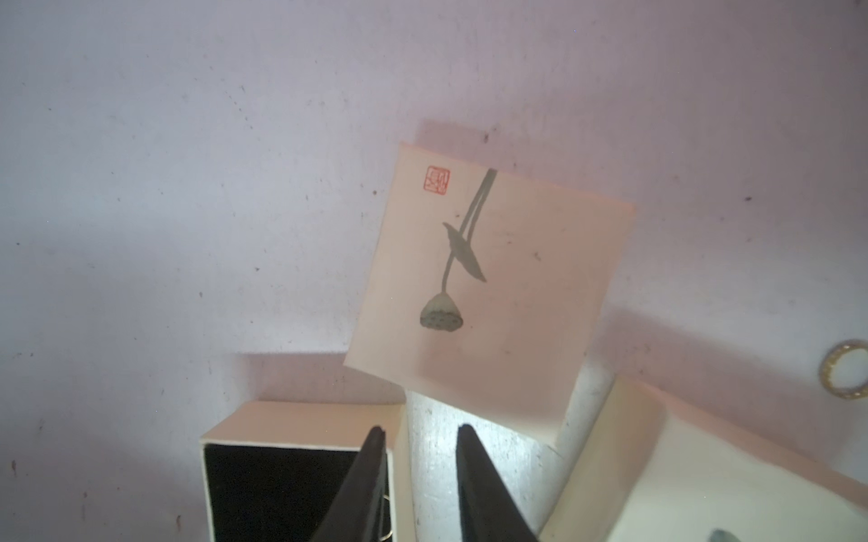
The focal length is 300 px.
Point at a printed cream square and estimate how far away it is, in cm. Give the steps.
Pixel: (493, 290)
Edges: (456, 407), (519, 177)
Span in the image = √((519 - 456)² + (407 - 177)²) = 238 px
Physical span ≈ 8.5 cm
Depth = focal length · physical span / span in the image = 300 · 8.5 / 238 = 10.7 cm
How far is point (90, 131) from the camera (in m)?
0.160
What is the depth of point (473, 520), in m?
0.075
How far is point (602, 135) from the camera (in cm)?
12.3
